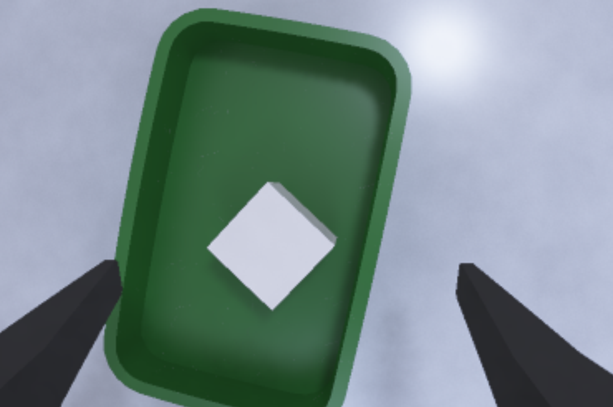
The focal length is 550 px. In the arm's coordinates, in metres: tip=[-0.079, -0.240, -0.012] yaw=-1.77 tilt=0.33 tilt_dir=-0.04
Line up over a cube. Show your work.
Cube: at (272, 244)
Where the gripper would land: (297, 262)
Gap right in the image ≈ -0.009 m
Gap up in the image ≈ 0.006 m
Image right, in the arm's axes = (cos(yaw), sin(yaw)) = (cos(-1.77), sin(-1.77)) = (-0.198, -0.980)
Image up, in the arm's axes = (-sin(yaw), cos(yaw)) = (0.980, -0.198)
Move = gap right × image right + gap up × image up = -0.009 × (-0.198, -0.980) + 0.006 × (0.980, -0.198) = (0.008, 0.008) m
Target = tip + move = (-0.079, -0.240) + (0.008, 0.008) = (-0.071, -0.232) m
Length of the move = √(0.008² + 0.008²) = 0.011 m
Lined up before moving (within 0.02 m)? 0.011 < 0.02, so yes
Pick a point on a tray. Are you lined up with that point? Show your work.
Tray: at (206, 166)
Where the gripper would land: (297, 262)
Gap right in the image ≈ -0.044 m
Gap up in the image ≈ 0.037 m
Image right, in the arm's axes = (cos(yaw), sin(yaw)) = (cos(-1.77), sin(-1.77)) = (-0.198, -0.980)
Image up, in the arm's axes = (-sin(yaw), cos(yaw)) = (0.980, -0.198)
Move = gap right × image right + gap up × image up = -0.044 × (-0.198, -0.980) + 0.037 × (0.980, -0.198) = (0.045, 0.036) m
Target = tip + move = (-0.079, -0.240) + (0.045, 0.036) = (-0.034, -0.204) m
Length of the move = √(0.045² + 0.036²) = 0.058 m
Lined up (within 0.02 m)? 0.058 ≥ 0.02, so no
